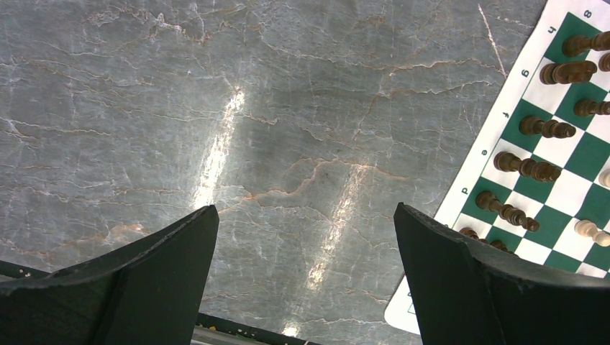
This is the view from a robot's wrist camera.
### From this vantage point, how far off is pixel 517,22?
About 25.0 cm

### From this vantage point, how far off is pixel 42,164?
About 23.8 cm

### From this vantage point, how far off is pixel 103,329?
About 6.5 cm

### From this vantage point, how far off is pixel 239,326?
About 29.1 cm

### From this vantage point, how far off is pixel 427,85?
About 25.4 cm

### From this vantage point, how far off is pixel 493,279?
About 7.3 cm

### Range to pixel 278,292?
About 28.5 cm

